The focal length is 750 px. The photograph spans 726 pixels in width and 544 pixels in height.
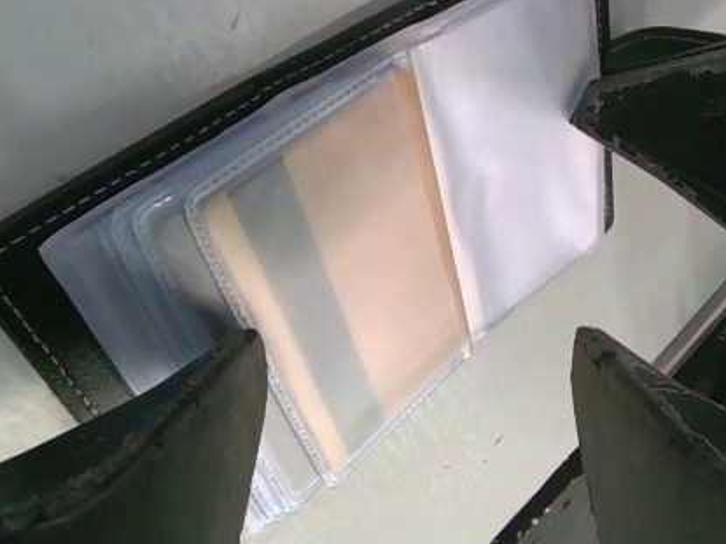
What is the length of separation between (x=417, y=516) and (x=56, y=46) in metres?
0.190

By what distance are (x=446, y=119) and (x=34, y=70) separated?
87 mm

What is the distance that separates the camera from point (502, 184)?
7.56 inches

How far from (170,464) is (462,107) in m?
0.108

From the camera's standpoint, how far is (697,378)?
346 mm

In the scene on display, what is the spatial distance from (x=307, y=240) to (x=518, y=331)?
4.33 inches

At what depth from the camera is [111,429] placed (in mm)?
97

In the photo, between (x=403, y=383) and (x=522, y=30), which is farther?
(x=403, y=383)

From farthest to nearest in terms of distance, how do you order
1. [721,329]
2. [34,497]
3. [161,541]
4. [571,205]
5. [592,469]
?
[721,329] > [571,205] > [592,469] > [161,541] > [34,497]

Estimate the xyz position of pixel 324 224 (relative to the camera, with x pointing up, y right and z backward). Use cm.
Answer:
(1.0, -0.8, -15.8)

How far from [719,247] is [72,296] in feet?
0.906

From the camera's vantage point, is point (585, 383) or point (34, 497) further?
point (585, 383)

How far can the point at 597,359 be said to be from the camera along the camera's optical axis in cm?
12.3

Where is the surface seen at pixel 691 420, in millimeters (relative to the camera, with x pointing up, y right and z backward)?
(-19, 42, -92)

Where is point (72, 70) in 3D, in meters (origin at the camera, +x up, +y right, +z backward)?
(0.032, -0.046, -0.122)

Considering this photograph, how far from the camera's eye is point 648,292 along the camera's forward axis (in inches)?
11.44

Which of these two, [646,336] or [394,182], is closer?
[394,182]

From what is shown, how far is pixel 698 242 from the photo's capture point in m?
0.300

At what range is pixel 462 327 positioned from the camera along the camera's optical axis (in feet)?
0.674

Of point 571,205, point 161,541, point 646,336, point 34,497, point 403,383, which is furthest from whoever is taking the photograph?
point 646,336

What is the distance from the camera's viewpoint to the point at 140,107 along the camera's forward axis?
132 millimetres

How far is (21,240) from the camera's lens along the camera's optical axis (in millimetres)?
125

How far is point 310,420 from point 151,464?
0.087 m
